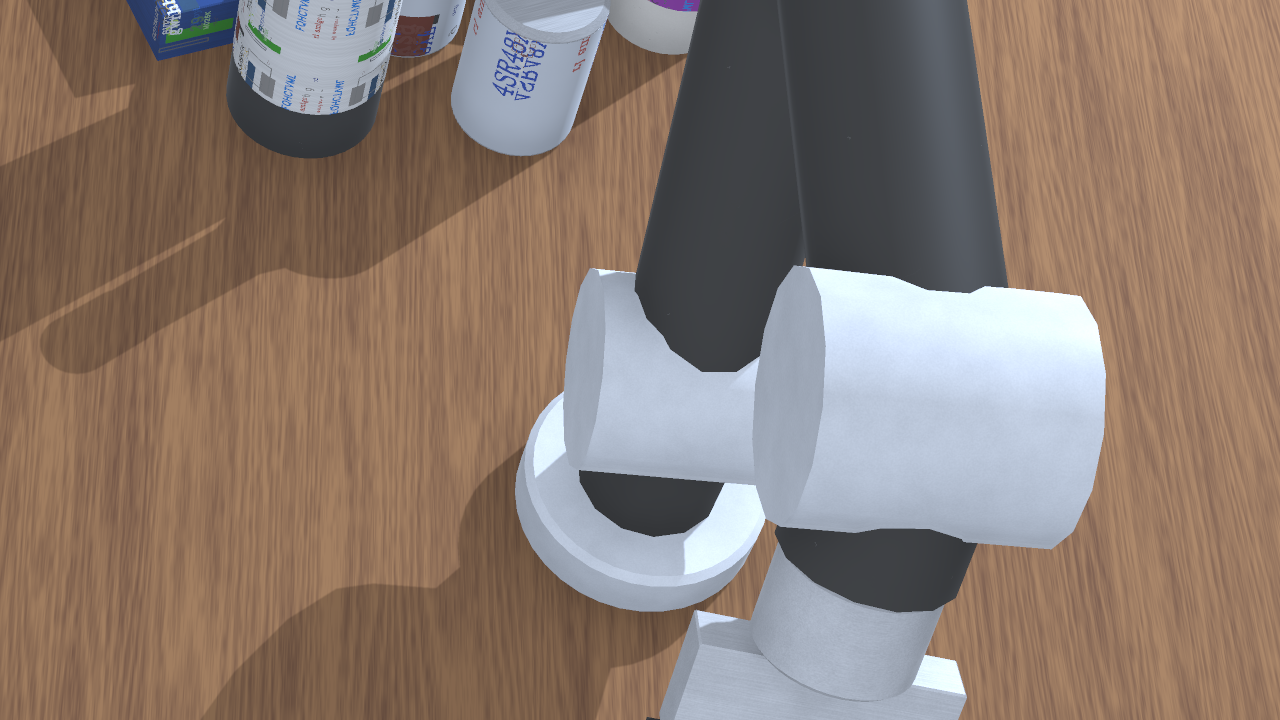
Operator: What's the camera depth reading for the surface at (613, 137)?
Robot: ~5.1 feet
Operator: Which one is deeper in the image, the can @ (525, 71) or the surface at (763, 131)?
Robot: the can @ (525, 71)
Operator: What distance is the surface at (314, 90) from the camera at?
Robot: ~4.8 feet
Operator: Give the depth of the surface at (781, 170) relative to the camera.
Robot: ~4.0 feet
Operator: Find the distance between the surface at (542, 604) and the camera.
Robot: ~4.5 feet
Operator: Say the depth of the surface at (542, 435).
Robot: ~4.6 feet
